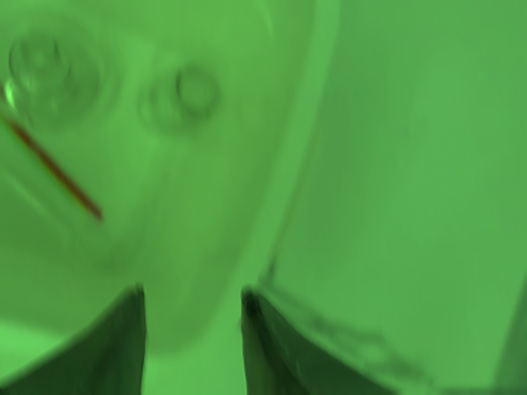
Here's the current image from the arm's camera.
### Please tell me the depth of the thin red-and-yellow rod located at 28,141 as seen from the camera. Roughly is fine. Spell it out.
Three hundred seventy-one millimetres.

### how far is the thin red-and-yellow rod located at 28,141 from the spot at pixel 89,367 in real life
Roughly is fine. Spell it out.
Three hundred twenty-nine millimetres.

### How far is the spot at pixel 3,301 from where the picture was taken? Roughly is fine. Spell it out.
Two hundred thirty-three millimetres.

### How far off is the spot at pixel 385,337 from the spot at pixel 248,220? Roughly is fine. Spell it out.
Two hundred eighty millimetres.

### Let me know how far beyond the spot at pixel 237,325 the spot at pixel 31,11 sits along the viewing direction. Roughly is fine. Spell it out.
One hundred twenty-eight millimetres.

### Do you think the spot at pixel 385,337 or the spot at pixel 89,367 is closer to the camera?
The spot at pixel 89,367.

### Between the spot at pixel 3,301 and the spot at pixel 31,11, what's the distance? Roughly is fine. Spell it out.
Two hundred thirty-nine millimetres.

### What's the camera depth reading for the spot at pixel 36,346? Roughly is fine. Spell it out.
Two hundred thirteen millimetres.

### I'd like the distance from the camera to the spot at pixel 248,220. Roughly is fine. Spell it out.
Two hundred sixty millimetres.

